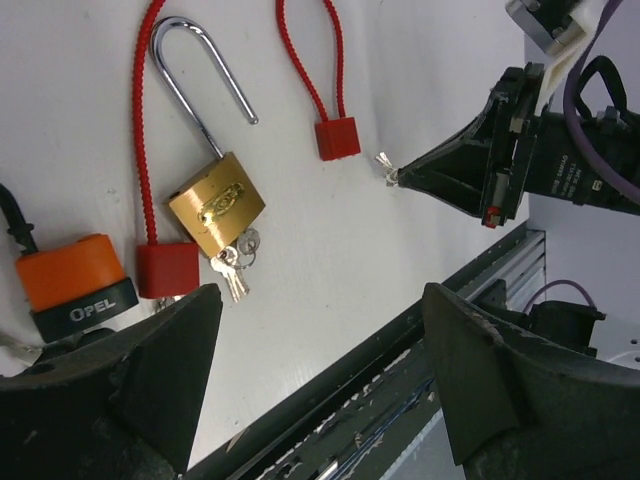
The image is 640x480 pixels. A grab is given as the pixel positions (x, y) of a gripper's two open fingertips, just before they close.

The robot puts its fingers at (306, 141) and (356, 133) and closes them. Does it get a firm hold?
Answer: Yes

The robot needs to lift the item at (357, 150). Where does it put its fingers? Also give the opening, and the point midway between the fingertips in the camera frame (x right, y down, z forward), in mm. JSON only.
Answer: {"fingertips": [[310, 111], [349, 169]], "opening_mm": 63, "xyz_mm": [4, -80, 322]}

